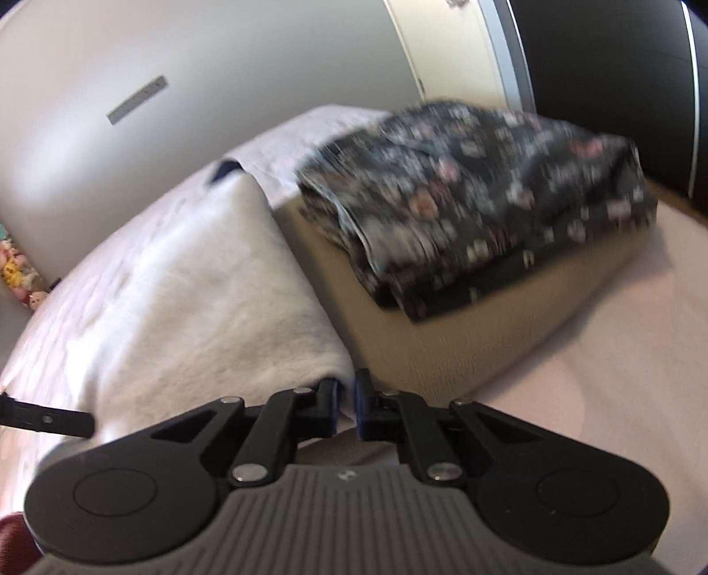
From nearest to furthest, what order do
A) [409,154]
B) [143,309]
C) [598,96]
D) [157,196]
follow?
[143,309] → [409,154] → [598,96] → [157,196]

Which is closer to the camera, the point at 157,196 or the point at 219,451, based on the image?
the point at 219,451

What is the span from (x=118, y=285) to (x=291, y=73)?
167.9cm

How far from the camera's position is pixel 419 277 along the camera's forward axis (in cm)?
18.5

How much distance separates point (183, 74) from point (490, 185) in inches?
80.24

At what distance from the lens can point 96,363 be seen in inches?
7.54

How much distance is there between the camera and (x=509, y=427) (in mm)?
71

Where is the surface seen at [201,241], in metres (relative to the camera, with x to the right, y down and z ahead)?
(-0.110, -0.041, 0.229)

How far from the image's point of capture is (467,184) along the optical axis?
0.716 feet

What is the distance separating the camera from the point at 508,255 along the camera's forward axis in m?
0.185

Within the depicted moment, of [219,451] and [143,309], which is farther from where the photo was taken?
[143,309]

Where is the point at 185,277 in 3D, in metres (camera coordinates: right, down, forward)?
(-0.112, -0.013, 0.207)

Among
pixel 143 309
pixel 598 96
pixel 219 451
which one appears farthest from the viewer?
pixel 598 96

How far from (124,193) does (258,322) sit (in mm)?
2181

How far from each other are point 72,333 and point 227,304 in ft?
2.177

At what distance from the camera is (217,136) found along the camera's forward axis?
1723 millimetres

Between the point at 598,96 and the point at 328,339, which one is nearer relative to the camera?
the point at 328,339

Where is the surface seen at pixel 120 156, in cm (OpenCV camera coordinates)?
(-143.2, -87.8, 156.7)

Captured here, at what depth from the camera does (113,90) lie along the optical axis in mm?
1319

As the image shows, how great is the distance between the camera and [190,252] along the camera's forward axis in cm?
22.4

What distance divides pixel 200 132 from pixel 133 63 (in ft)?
2.268

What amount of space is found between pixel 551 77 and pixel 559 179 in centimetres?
136.3

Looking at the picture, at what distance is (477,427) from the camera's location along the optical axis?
0.234ft
